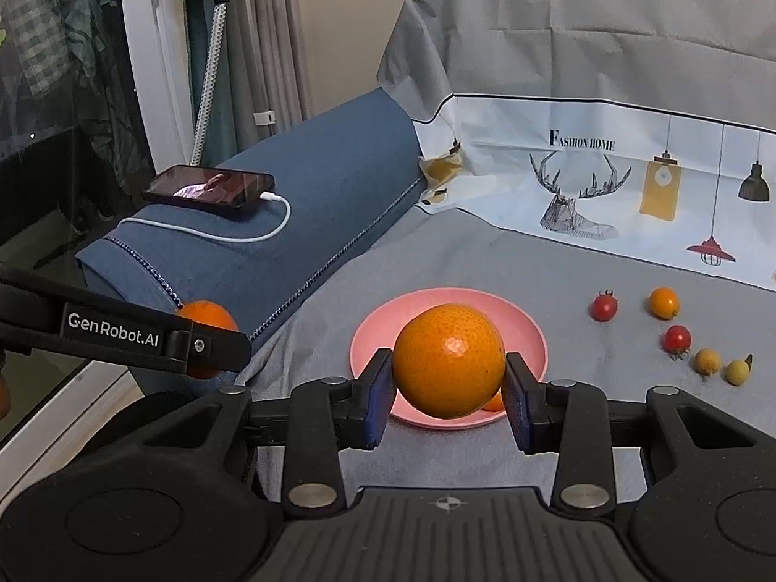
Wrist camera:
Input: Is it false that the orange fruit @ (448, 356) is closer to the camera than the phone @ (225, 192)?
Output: no
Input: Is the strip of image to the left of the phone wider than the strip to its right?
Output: no
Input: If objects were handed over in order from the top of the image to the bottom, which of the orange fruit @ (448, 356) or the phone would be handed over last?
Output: the orange fruit
